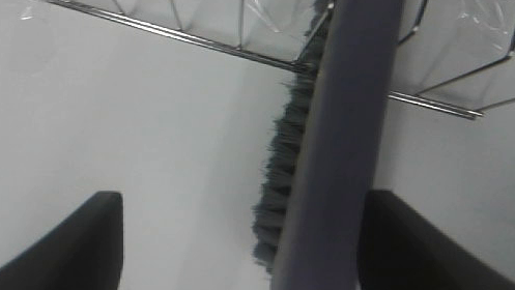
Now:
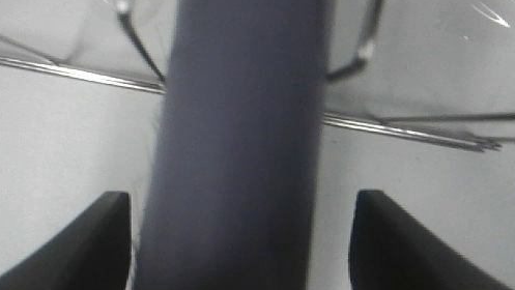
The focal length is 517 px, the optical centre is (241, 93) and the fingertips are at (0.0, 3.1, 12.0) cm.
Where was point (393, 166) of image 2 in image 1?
[421, 124]
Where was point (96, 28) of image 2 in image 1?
[260, 33]
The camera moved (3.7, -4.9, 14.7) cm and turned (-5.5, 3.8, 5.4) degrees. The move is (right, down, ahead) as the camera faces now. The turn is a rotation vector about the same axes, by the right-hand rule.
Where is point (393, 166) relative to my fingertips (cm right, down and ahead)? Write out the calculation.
Match in image 1: (421, 124)
Lens distortion: small
Corrected for the turn = (421, 124) rotated by (5.5, -3.8, -5.4) degrees = (383, 59)
Shift in y = 59 - 166 = -107 px
Pixels from centre = 59 - 93 = -34 px
Depth = (focal length * move down - pixels from centre * move ahead) / shift = (517 * (-4.9) - (-34) * 14.7) / (-107) = (-2533.3 - (-499.8)) / (-107) = -2033.5 / (-107) = 19.0 cm
Right of the camera = (x - centre x) * depth / focal length = (393 - 241) * 19.0 / 517 = 5.6 cm
Down from the camera = (y - centre y) * depth / focal length = (166 - 93) * 19.0 / 517 = 2.7 cm
From the fingertips = (right, down, depth) - fingertips = (5.6, 2.7, 19.0) - (0.0, 3.1, 12.0) = (5.6, -0.4, 7.0) cm
Is that point where the fingertips would close? no
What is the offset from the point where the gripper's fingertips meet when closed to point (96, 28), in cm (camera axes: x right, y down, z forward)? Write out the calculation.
Match in image 1: (260, 33)
Lens distortion: small
Corrected for the turn = (260, 33) rotated by (5.5, -3.8, -5.4) degrees = (218, -18)
Shift in x = 218 - 96 = 122 px
Pixels from centre = 218 - 241 = -23 px
Depth = (focal length * move right - pixels from centre * move ahead) / shift = (517 * 3.7 - (-23) * 14.7) / 122 = (1912.9 - (-338.1)) / 122 = 2251 / 122 = 18.5 cm
Right of the camera = (x - centre x) * depth / focal length = (96 - 241) * 18.5 / 517 = -5.2 cm
Down from the camera = (y - centre y) * depth / focal length = (28 - 93) * 18.5 / 517 = -2.3 cm
From the fingertips = (right, down, depth) - fingertips = (-5.2, -2.3, 18.5) - (0.0, 3.1, 12.0) = (-5.2, -5.4, 6.5) cm
Is that point where the fingertips would close? no
